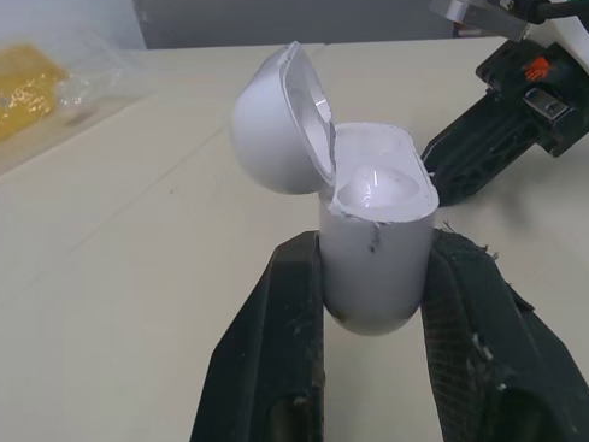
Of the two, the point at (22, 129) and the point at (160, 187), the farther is the point at (22, 129).
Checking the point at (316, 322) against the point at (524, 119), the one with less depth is the point at (316, 322).
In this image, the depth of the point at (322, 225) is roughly 8.5 centimetres.
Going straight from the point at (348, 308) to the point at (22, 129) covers 47.7 centimetres.
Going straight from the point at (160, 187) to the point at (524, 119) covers 24.3 centimetres.
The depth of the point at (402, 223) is 7.5 centimetres.
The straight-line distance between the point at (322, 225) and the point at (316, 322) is 2.2 centimetres.
